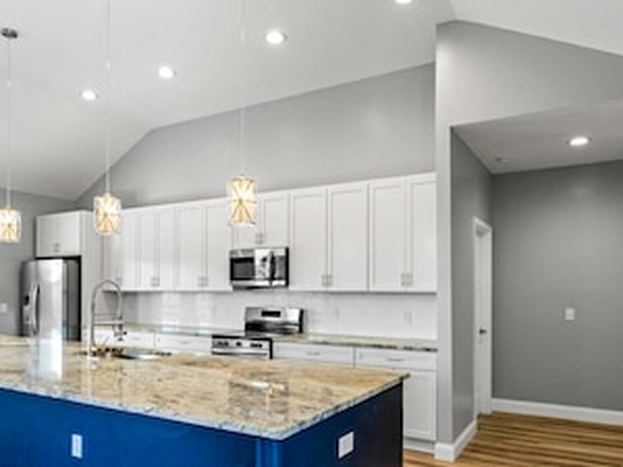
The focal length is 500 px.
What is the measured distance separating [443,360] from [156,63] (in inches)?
146

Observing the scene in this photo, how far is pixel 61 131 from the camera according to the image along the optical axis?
5927 mm

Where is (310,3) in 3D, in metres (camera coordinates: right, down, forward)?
(-0.01, -1.69, 4.00)

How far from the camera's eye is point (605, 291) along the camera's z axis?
4925 mm

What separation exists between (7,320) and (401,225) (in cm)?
529

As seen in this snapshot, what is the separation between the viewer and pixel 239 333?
538 cm

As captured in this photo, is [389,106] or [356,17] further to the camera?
[389,106]

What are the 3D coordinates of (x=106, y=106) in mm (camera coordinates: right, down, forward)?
(-2304, -1371, 5836)

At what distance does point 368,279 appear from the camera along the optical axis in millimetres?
4521

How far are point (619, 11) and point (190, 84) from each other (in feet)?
12.4

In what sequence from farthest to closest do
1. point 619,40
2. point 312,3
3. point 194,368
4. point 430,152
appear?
point 430,152 → point 312,3 → point 619,40 → point 194,368

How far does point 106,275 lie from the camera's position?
647 centimetres

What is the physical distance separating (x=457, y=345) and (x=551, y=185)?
2.32m

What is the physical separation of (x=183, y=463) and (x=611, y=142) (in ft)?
14.0

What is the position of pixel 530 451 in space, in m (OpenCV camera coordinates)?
(1.80, 1.81, 3.92)

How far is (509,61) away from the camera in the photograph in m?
3.84

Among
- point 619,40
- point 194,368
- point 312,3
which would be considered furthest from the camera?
point 312,3

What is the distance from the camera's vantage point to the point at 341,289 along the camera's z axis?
4.69 metres

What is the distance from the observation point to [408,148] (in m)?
4.84

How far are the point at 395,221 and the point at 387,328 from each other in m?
1.06

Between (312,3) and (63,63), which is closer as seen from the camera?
(312,3)

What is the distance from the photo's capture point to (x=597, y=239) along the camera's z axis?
500 cm

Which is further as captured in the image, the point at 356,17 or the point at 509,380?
the point at 509,380
